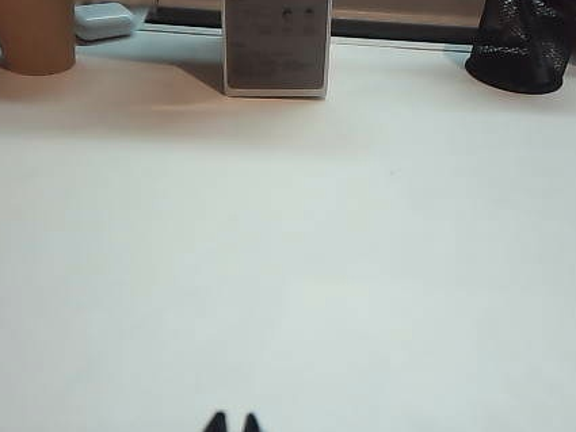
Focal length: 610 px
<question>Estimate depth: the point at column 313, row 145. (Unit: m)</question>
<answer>Maybe 0.421 metres.</answer>
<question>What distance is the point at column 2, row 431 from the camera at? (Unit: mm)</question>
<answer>The camera is 238 millimetres from the point at column 2, row 431.</answer>
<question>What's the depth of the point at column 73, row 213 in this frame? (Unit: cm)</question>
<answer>It's about 34.4 centimetres away.</answer>
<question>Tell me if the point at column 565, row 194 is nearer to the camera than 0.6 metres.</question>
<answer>yes</answer>
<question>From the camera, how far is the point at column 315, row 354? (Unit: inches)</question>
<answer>Depth: 10.9 inches.</answer>
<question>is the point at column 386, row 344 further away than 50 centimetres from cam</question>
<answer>no</answer>
